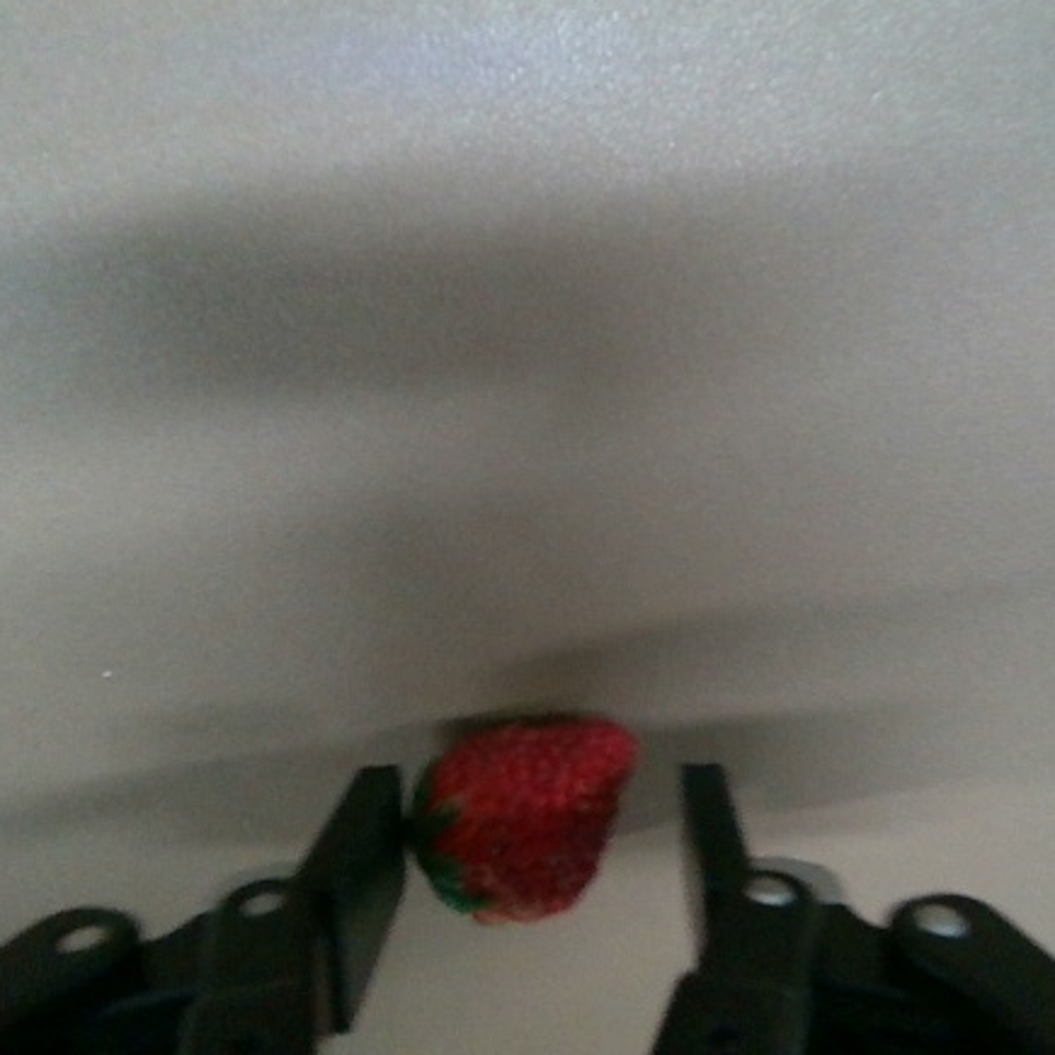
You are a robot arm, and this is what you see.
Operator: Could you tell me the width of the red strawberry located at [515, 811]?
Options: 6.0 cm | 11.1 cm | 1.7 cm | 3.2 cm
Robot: 3.2 cm
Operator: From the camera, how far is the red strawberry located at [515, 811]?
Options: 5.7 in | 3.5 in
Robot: 5.7 in
